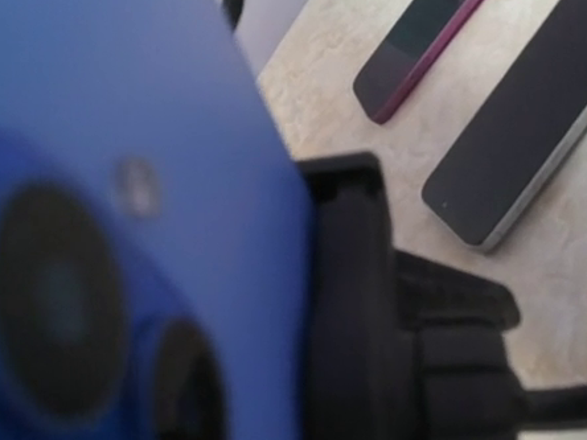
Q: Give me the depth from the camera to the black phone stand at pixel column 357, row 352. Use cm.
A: Close to 9.4 centimetres.
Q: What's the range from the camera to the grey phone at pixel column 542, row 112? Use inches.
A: Maybe 12.5 inches.
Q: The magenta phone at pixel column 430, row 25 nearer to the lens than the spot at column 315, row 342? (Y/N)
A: N.
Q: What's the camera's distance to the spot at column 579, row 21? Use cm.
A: Maybe 32.1 centimetres.
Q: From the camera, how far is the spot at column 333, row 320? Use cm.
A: It's about 9.9 centimetres away.
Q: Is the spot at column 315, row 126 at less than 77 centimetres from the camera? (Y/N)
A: Y.
